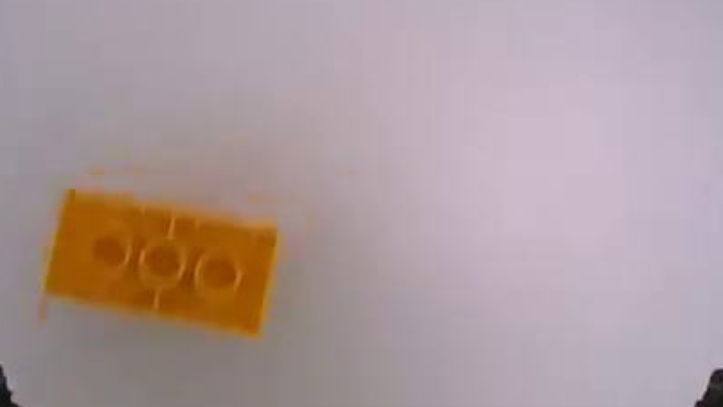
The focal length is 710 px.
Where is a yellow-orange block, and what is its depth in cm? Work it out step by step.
Position in the image: (124, 254)
Endpoints: (55, 239), (270, 282)
Apparent span = √((270 - 55)² + (282 - 239)²) = 219 px
Physical span ≈ 6.2 cm
Depth = focal length · physical span / apparent span = 710 · 6.2 / 219 = 20.1 cm
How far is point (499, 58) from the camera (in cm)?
22.0
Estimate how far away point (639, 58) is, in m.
0.219
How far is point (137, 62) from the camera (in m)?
0.221
